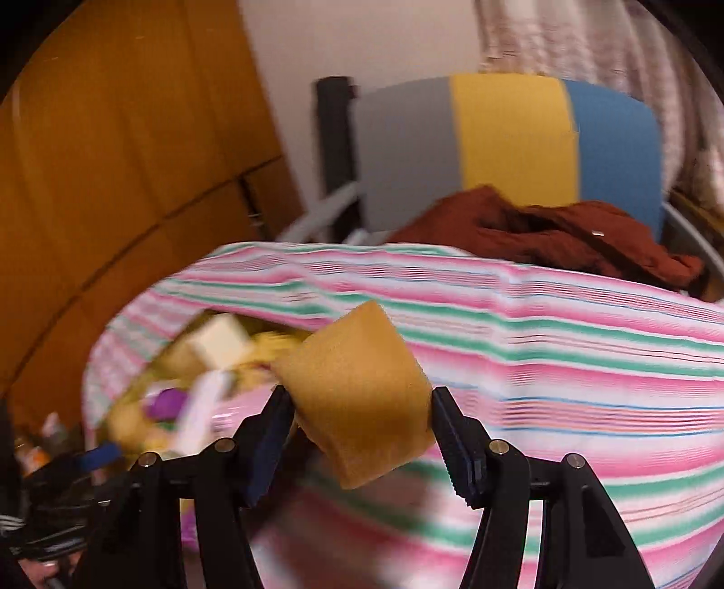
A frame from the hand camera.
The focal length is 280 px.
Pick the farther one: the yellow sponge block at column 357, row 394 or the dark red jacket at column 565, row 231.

dark red jacket

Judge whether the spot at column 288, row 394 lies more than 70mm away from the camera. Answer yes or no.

yes

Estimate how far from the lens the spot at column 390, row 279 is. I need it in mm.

381

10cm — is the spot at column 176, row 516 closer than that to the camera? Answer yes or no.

yes

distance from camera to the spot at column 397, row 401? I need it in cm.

10.6

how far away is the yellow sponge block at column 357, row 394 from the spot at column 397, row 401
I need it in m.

0.016

